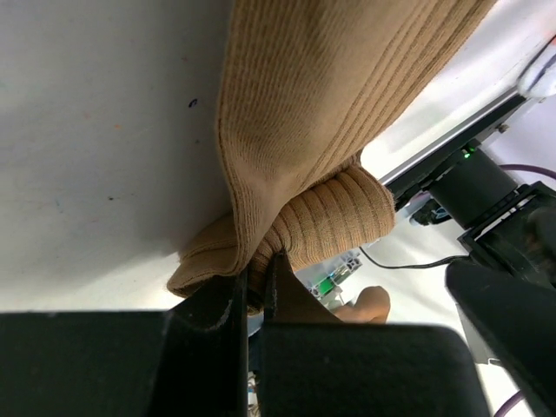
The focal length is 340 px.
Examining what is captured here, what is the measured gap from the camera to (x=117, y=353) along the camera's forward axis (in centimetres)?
3.1

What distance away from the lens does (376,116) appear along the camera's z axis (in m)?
0.109

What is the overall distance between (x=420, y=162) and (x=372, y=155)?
0.121 m

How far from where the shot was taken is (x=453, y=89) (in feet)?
0.632

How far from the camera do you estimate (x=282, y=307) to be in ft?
0.262

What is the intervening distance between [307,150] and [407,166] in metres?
0.208

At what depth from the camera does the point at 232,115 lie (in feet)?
0.260

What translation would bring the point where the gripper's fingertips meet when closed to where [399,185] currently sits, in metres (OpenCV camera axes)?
(0.114, -0.040, 0.151)

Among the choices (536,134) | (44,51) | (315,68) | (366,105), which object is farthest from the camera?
(536,134)

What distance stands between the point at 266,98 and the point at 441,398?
0.067 meters

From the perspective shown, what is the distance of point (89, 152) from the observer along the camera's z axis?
6.7 cm

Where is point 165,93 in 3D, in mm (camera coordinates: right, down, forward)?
(-22, -23, 67)

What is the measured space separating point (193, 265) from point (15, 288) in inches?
2.16

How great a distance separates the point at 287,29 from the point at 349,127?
0.158 ft

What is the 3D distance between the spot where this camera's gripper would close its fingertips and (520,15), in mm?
167

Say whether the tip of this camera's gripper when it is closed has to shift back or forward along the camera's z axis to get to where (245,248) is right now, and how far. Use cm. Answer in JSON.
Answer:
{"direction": "back", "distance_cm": 4.0}

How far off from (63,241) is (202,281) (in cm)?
5.2

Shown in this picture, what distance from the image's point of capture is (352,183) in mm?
145

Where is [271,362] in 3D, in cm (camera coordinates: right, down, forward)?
(0.0, 1.4, 3.1)

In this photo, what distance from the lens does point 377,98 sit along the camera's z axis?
0.100 meters

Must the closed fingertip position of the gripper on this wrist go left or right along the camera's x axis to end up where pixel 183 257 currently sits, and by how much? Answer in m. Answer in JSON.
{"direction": "left", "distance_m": 0.031}

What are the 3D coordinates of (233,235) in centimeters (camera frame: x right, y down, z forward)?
(-1.6, 0.9, 12.7)

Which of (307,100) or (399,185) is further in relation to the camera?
(399,185)

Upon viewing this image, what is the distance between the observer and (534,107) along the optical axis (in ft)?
1.740

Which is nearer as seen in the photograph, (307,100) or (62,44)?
(62,44)

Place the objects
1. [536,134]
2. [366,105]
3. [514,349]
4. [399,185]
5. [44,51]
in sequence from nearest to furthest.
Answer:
[44,51]
[366,105]
[514,349]
[399,185]
[536,134]

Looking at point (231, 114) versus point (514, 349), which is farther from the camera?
point (514, 349)
